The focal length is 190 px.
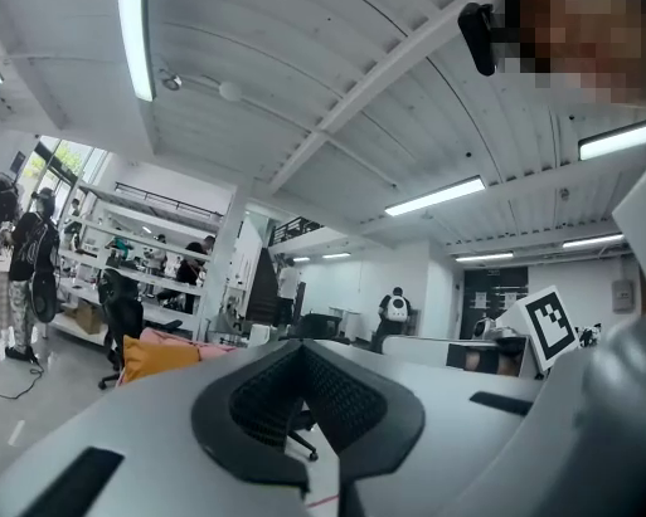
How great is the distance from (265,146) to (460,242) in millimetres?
4430

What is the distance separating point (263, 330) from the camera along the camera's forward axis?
5.247ft

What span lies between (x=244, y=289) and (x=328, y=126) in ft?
13.482

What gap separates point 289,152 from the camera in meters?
2.133

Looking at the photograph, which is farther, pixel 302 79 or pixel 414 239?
pixel 414 239

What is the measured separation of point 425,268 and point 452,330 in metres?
2.260

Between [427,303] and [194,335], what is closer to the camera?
[194,335]

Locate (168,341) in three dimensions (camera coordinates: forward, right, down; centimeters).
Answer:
(80.8, -83.4, 48.1)

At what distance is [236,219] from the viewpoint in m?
2.515

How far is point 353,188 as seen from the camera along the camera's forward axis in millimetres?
2727

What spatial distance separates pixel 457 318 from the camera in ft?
15.331

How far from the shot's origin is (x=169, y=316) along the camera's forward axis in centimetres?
183.3

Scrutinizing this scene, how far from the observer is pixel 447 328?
431.8 cm

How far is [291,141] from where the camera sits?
1.930 meters

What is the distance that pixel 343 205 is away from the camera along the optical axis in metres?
3.332

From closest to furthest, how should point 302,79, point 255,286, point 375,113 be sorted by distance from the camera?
point 302,79, point 375,113, point 255,286

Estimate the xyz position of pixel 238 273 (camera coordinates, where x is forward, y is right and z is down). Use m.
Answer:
(4.822, -2.270, 0.435)

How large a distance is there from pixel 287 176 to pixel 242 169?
0.832 meters

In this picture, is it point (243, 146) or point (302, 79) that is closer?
point (302, 79)

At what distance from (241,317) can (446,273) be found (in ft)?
16.515

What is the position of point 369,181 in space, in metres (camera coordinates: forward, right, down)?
(2.507, 0.664, -1.057)

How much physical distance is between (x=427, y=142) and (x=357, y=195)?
139.3 centimetres

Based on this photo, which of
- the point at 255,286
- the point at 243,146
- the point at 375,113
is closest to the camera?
the point at 375,113
